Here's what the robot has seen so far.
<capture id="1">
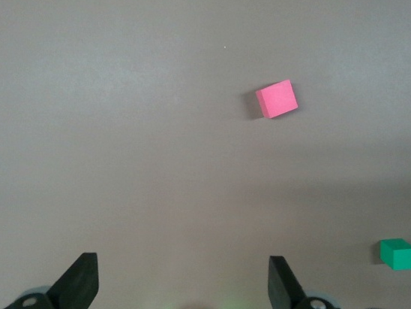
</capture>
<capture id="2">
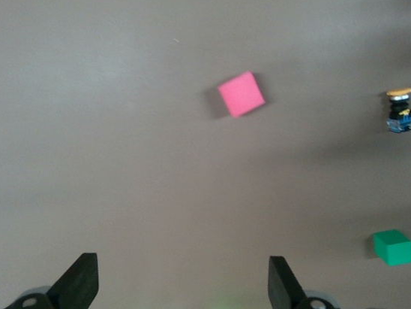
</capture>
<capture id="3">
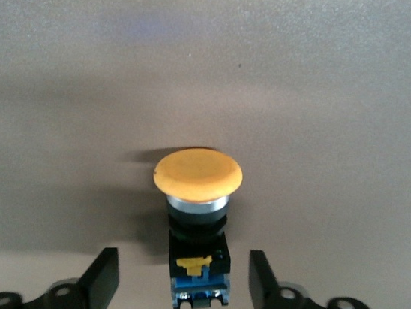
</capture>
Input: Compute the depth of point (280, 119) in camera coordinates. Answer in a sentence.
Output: The camera depth at point (280, 119) is 139 millimetres.
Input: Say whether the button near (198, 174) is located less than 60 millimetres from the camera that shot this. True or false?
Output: false
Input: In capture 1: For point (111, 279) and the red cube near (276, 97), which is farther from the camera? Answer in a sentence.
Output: Checking point (111, 279) against the red cube near (276, 97), the farther from the camera turns out to be point (111, 279).
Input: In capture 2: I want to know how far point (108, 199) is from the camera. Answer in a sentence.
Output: Along the camera's viewing axis, point (108, 199) is 614 millimetres out.
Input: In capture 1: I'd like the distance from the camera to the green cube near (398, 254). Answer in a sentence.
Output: The depth of the green cube near (398, 254) is 640 millimetres.
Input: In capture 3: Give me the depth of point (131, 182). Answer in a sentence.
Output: The depth of point (131, 182) is 147 millimetres.
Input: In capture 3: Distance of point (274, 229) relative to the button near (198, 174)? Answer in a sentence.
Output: The distance separating the button near (198, 174) and point (274, 229) is roughly 78 millimetres.
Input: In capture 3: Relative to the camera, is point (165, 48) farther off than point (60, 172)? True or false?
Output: false
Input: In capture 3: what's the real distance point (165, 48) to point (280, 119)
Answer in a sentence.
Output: As the crow flies, point (165, 48) to point (280, 119) is 62 millimetres.
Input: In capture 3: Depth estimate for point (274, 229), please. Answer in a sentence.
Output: Relative to the camera, point (274, 229) sits at a depth of 172 millimetres.
